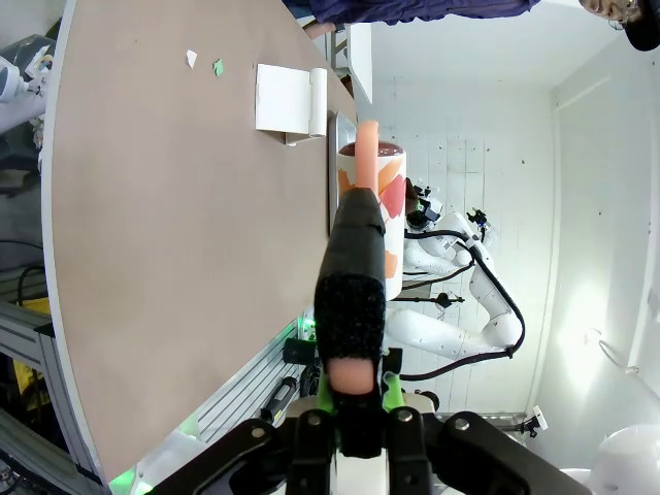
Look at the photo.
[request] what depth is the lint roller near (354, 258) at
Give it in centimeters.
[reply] roughly 10 cm
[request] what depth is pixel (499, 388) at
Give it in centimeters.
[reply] roughly 413 cm
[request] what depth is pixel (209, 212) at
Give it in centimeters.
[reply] roughly 41 cm
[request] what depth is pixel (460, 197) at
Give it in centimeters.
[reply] roughly 395 cm
